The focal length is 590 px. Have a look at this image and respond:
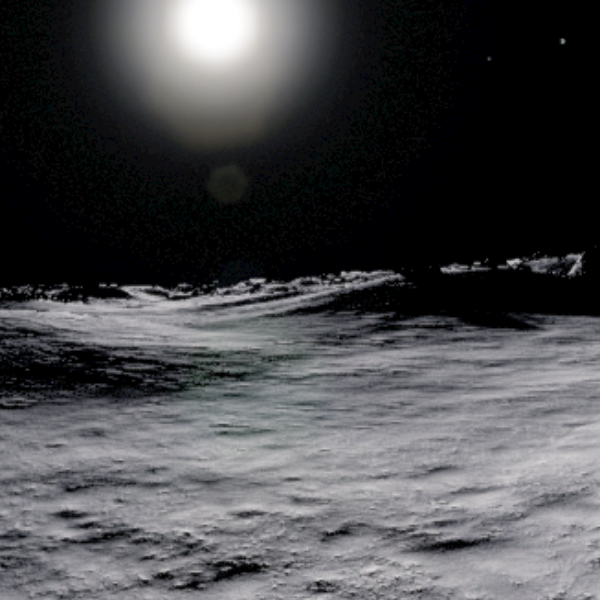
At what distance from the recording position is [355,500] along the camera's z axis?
8815 millimetres

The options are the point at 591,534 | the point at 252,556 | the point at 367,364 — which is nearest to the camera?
the point at 591,534

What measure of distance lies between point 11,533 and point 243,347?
1534 centimetres

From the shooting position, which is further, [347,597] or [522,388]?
[522,388]

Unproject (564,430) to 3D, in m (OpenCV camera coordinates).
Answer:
(4.58, 2.23, 11.42)

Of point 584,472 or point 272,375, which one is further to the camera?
point 272,375

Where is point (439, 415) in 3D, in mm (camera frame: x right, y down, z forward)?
(2826, 2364, 13217)

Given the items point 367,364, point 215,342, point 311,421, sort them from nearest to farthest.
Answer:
point 311,421
point 367,364
point 215,342

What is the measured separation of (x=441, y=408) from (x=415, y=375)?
4.02 meters

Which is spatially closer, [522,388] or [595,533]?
[595,533]

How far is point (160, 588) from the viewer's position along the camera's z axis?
662 cm

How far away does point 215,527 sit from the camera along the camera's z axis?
8149 millimetres

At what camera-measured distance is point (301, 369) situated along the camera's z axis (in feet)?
63.7

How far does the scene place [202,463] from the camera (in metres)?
10.9

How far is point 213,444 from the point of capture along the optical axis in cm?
1191

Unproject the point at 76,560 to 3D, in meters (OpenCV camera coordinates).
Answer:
(-2.78, 3.15, 7.33)

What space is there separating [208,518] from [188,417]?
574 centimetres

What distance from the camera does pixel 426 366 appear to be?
760 inches

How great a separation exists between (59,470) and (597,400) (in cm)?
1081

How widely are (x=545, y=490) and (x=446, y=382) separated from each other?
8.41 meters

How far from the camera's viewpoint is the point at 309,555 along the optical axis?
726 cm

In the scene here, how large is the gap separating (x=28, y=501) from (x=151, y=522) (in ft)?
7.78

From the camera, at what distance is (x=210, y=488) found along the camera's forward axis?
9.61m
